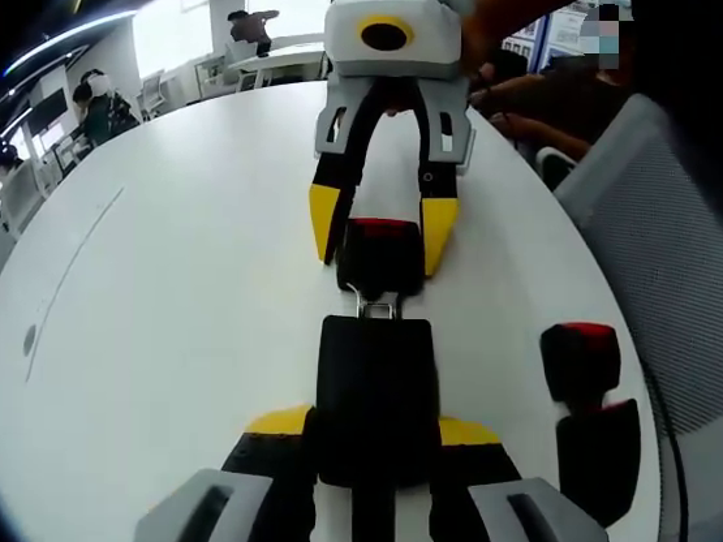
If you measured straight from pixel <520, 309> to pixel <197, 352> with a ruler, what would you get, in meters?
Just about 0.21 meters.
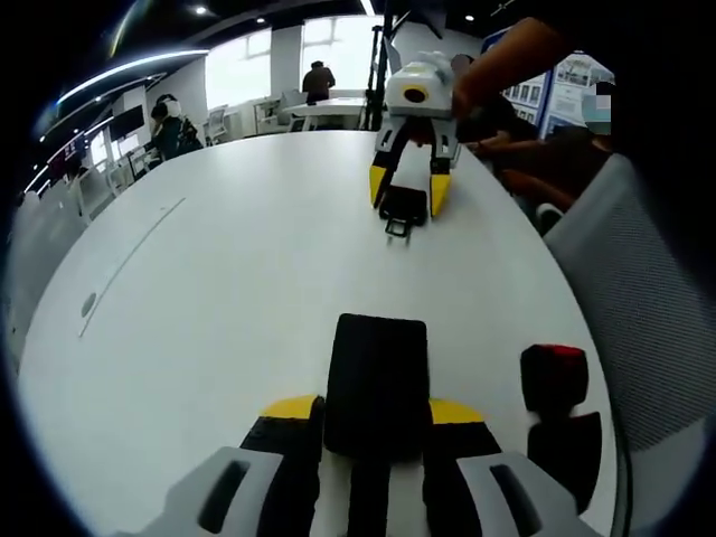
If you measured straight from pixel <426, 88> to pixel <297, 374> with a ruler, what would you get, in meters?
Just about 0.29 meters.
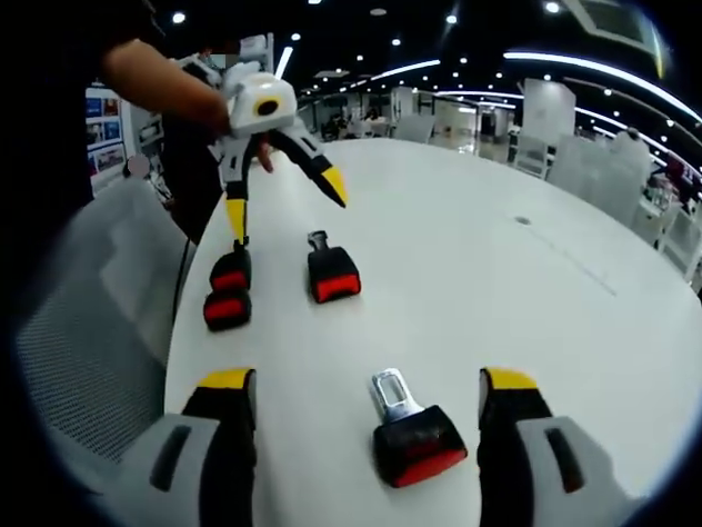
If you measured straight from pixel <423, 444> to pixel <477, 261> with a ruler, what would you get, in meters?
Just about 0.25 meters.
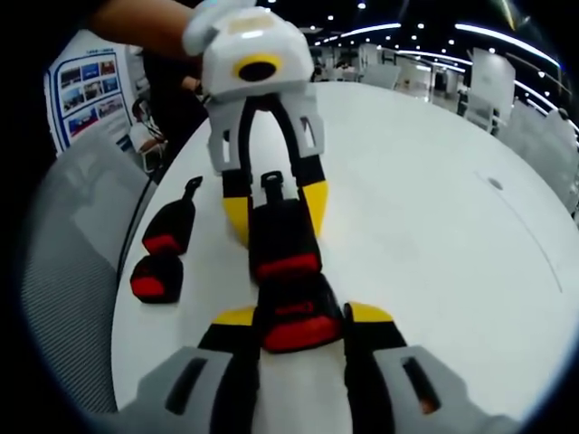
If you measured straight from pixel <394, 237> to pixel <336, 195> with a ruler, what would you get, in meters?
Just about 0.08 meters.
